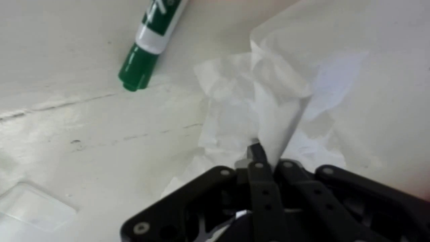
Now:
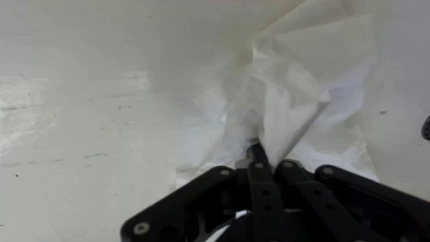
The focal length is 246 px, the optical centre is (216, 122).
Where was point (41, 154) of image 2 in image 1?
[154, 127]
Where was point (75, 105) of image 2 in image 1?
[184, 81]
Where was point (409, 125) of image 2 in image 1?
out of view
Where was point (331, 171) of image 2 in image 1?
on the gripper
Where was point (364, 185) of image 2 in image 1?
on the gripper
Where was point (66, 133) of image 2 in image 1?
[174, 107]
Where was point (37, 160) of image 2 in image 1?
[150, 133]
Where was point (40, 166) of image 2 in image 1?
[151, 137]
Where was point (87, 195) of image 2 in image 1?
[183, 162]
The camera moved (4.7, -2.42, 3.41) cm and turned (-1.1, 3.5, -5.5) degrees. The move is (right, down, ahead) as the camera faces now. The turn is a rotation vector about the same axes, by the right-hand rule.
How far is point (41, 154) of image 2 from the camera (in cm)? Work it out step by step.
Same point in image 1: (154, 127)
Lens distortion: small
With the camera's turn undone = (154, 127) rotated by (1.1, -3.5, 5.5) degrees = (138, 116)
Disparity in x = 138 - 41 = 97 px
Pixels from centre = 138 - 216 = -78 px
Depth = (focal length × move right - pixels from centre × move ahead) / disparity = (246 × 4.7 - (-78) × 3.41) / 97 = (1156.2 - (-265.98)) / 97 = 1422.18 / 97 = 14.7 cm
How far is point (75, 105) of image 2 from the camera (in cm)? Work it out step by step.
Same point in image 1: (184, 81)
Lens distortion: small
With the camera's turn undone = (184, 81) rotated by (1.1, -3.5, 5.5) degrees = (173, 72)
Disparity in x = 173 - 75 = 98 px
Pixels from centre = 173 - 216 = -43 px
Depth = (focal length × move right - pixels from centre × move ahead) / disparity = (246 × 4.7 - (-43) × 3.41) / 98 = (1156.2 - (-146.63)) / 98 = 1302.83 / 98 = 13.3 cm
